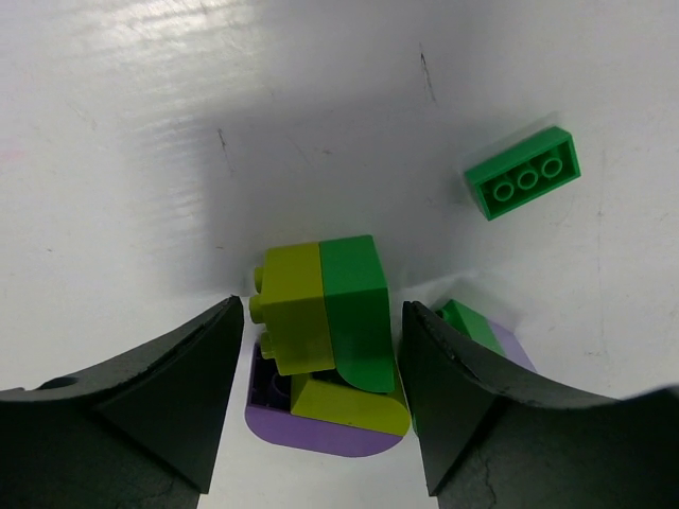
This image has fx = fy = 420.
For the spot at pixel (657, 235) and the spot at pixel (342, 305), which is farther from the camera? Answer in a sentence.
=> I'd go with the spot at pixel (657, 235).
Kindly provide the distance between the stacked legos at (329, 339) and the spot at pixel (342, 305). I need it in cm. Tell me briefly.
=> 1.3 centimeters
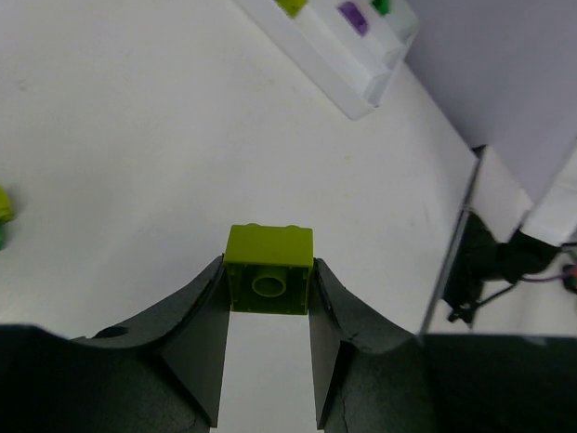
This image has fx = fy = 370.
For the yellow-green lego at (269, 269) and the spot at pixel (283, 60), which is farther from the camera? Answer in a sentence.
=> I'd go with the spot at pixel (283, 60).
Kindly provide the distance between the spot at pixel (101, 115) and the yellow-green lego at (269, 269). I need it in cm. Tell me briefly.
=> 30.3 centimeters
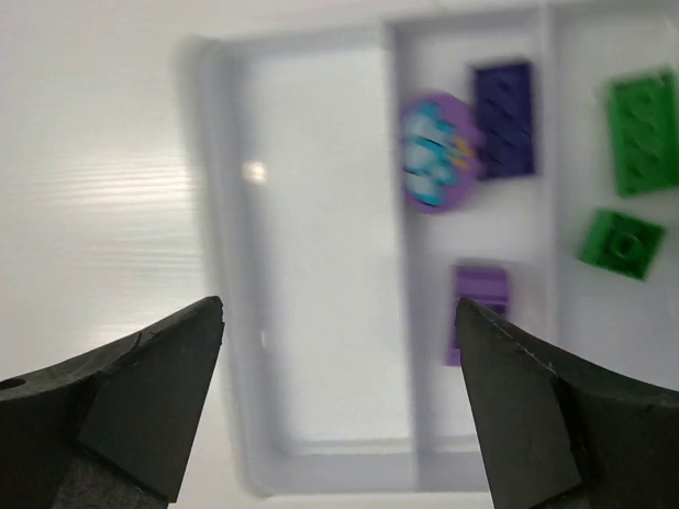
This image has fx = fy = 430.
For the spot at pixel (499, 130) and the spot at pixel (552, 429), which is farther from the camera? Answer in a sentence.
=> I'd go with the spot at pixel (499, 130).
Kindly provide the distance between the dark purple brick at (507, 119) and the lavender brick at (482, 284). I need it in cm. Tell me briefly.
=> 9.2 centimeters
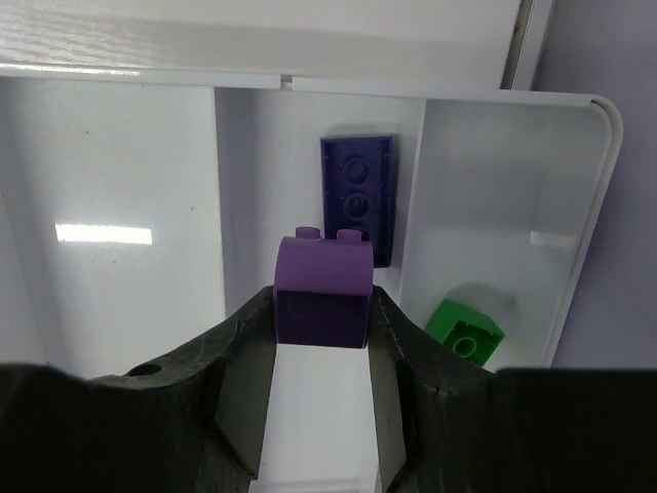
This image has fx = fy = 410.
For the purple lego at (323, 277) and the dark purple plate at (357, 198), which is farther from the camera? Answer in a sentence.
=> I'd go with the dark purple plate.
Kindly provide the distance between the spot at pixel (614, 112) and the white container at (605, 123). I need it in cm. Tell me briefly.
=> 0.5 centimeters
